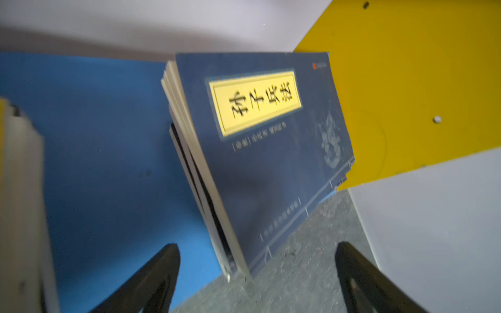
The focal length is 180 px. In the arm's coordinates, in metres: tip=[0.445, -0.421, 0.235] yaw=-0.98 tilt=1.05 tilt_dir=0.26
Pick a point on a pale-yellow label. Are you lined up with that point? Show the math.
Pale-yellow label: pixel (251, 99)
Spot straight below the gripper: (232, 254)
Gap right in the image ≈ -0.008 m (measured in the arm's xy plane; from this camera angle, the point appears right of the landing spot)
Gap up in the image ≈ 0.092 m
Image right, in the arm's axes = (cos(yaw), sin(yaw)) = (cos(-0.98), sin(-0.98)) = (0.557, -0.830)
Image up, in the arm's axes = (-sin(yaw), cos(yaw)) = (0.830, 0.557)
Move = gap right * image right + gap up * image up = -0.008 * (0.557, -0.830) + 0.092 * (0.830, 0.557) = (0.072, 0.058) m
Target = tip + move = (0.445, -0.421) + (0.072, 0.058) = (0.517, -0.363) m
Length of the move = sqrt(0.072^2 + 0.058^2) = 0.092 m
Lined up (within 0.02 m)? 0.092 >= 0.02, so no
